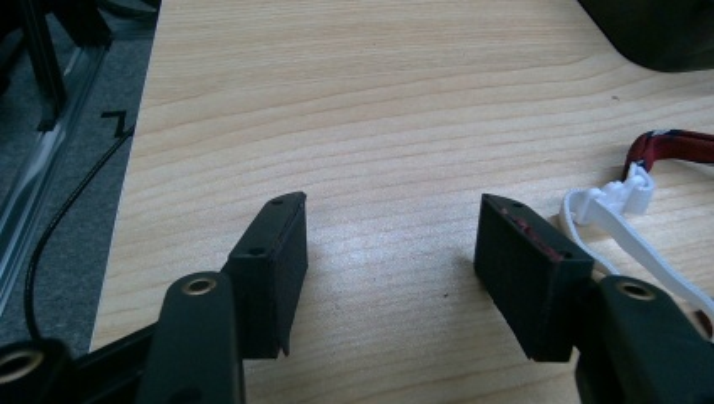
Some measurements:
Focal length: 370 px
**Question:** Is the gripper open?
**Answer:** Yes, it's open.

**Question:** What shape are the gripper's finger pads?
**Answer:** Blocky, with flat faces

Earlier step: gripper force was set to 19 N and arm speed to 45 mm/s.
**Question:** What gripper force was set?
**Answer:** 19 N

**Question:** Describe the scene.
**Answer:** Two black gripper fingers are held open over a light wood-grain tabletop. A white strap with a white plastic piece and a dark red band lies on the right, and part of a dark object shows at the top right. On the left, past the table's edge, a black cable and a grey floor are visible.

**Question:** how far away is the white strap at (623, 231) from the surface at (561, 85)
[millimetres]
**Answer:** Around 73 mm.

